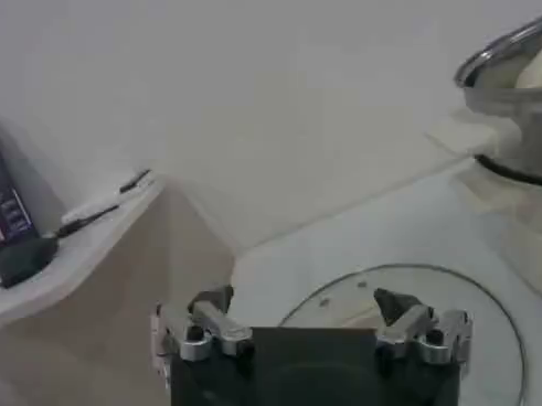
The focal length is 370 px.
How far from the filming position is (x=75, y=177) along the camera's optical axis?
0.715 m

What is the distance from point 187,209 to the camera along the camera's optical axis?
72.9 centimetres

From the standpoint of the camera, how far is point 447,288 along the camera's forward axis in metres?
0.413

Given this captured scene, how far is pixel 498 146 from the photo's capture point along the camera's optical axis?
0.877 ft

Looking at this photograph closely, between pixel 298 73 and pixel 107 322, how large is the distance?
68.0 centimetres

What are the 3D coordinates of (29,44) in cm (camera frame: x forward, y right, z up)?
(62.9, -40.7, 26.7)

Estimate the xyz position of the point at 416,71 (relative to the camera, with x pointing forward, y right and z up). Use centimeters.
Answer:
(60.0, 24.6, 22.2)

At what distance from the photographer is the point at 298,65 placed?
0.612 meters

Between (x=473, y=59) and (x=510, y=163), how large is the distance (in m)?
0.144

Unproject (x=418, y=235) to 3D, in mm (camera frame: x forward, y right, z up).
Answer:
(524, 218, -48)

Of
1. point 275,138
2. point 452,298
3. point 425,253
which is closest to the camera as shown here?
point 452,298

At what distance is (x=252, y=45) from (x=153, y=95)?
0.193 m

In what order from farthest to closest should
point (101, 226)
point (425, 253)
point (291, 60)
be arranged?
point (291, 60) > point (101, 226) > point (425, 253)

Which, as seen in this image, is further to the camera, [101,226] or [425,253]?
[101,226]

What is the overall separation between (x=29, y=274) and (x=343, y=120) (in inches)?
20.79

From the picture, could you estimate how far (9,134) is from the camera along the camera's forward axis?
27.11 inches

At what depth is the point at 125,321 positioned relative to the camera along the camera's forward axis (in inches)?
32.81

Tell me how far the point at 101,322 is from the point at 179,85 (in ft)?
1.844

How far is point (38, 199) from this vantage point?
73.3cm

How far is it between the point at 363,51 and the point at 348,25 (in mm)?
47

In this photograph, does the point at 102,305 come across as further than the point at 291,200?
Yes

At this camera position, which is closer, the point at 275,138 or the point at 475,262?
the point at 475,262

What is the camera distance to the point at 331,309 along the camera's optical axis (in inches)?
17.78
